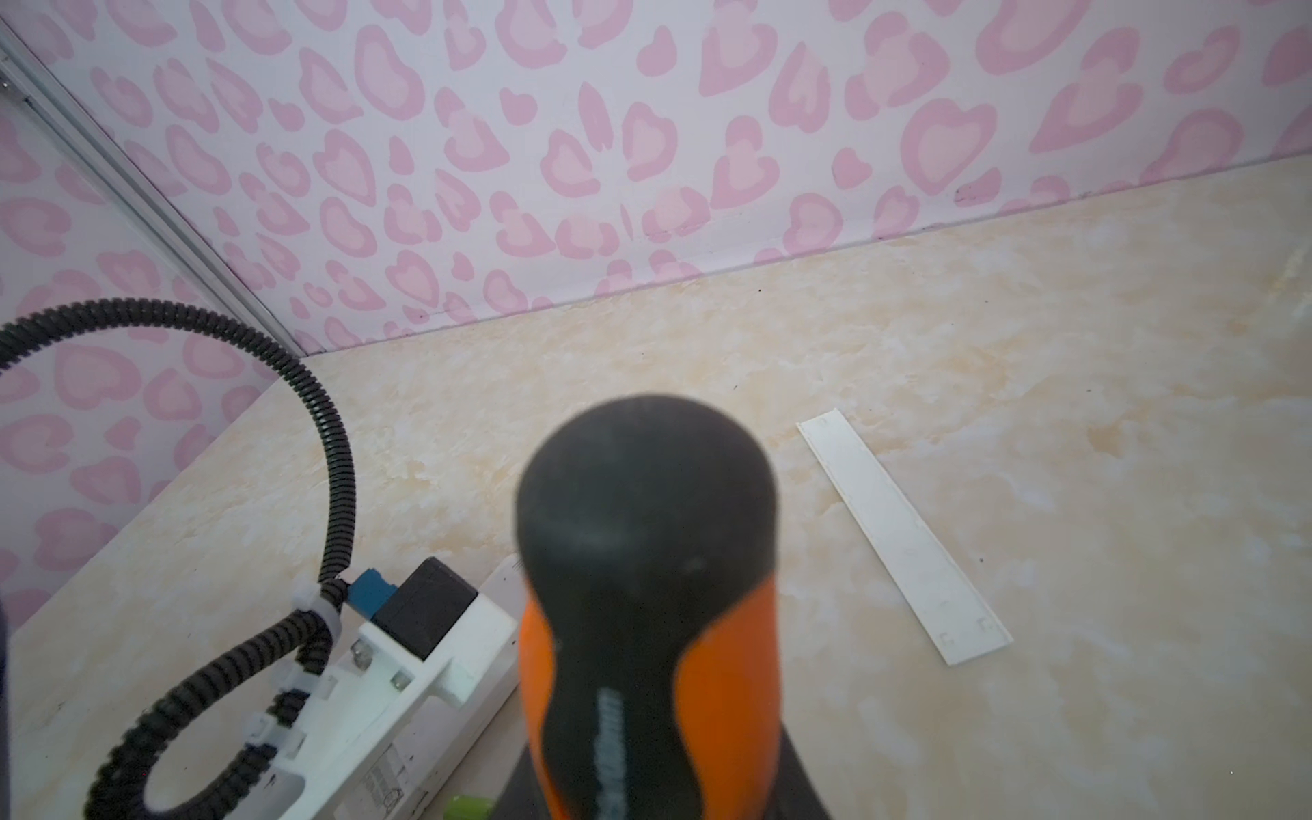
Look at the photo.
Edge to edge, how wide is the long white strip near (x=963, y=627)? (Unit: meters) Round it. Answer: 0.03
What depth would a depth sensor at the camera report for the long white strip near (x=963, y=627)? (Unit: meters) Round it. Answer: 0.20
